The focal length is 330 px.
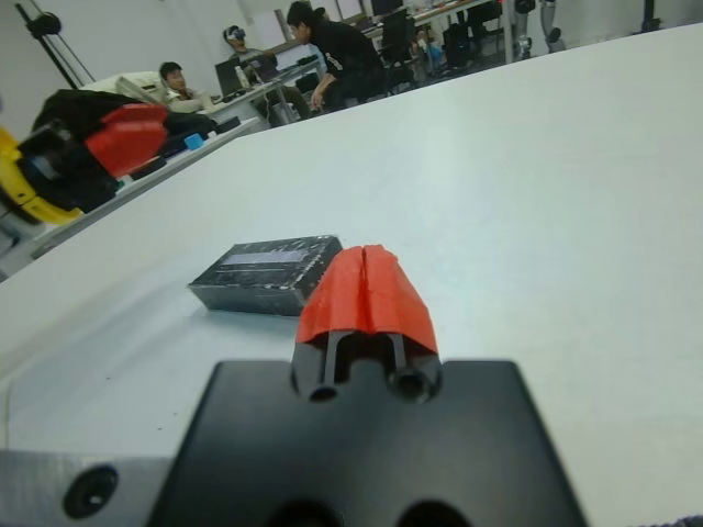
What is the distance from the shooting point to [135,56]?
7.112 feet

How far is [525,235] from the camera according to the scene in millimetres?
198

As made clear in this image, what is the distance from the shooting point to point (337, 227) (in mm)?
294

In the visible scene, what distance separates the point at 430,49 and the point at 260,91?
1.631 m

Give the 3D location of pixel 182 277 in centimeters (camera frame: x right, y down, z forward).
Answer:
(-17.7, -0.7, 32.4)

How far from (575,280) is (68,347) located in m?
0.390

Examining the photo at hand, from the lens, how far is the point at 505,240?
201mm

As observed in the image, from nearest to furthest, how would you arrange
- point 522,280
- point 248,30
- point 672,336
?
point 672,336
point 522,280
point 248,30

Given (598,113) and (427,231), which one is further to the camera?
(598,113)

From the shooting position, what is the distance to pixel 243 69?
2099 millimetres

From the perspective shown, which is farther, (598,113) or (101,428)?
(598,113)

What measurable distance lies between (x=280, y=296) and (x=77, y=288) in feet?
1.223

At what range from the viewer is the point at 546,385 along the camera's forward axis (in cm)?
12.4

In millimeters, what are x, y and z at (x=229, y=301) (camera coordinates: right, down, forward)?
(-95, 12, 234)

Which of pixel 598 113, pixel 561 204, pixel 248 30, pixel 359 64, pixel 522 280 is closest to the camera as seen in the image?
pixel 522 280

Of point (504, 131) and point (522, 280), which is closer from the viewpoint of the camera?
point (522, 280)

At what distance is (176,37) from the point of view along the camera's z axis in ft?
7.638

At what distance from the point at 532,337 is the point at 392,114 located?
511 millimetres

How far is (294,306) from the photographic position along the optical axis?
201 millimetres

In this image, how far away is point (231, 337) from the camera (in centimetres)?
21.7

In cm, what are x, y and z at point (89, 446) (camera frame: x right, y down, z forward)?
(-15.3, 9.1, 18.1)

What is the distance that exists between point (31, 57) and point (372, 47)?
6.754 feet

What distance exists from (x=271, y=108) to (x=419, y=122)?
2457 mm
